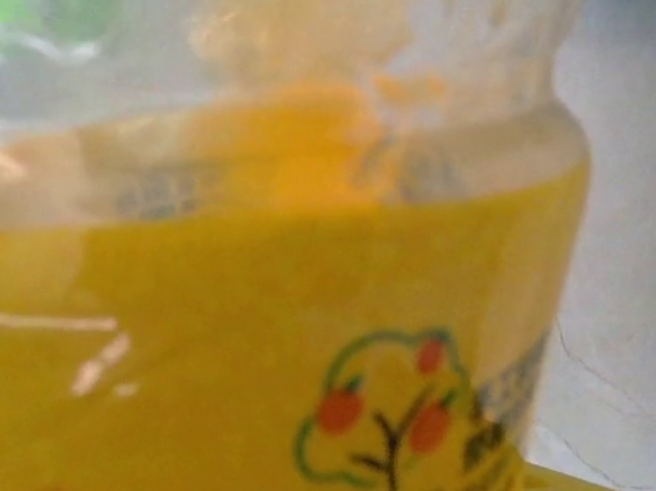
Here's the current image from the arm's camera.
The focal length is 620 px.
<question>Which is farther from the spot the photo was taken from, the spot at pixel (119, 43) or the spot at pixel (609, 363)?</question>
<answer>The spot at pixel (119, 43)</answer>
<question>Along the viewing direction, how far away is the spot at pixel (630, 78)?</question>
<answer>188 millimeters</answer>
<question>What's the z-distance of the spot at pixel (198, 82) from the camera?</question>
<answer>226 millimeters</answer>
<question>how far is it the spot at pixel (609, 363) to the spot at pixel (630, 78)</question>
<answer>88 millimeters</answer>
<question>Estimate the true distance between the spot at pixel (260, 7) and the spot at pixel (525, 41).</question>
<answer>91 millimeters</answer>
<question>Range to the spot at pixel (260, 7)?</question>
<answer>217 millimeters</answer>
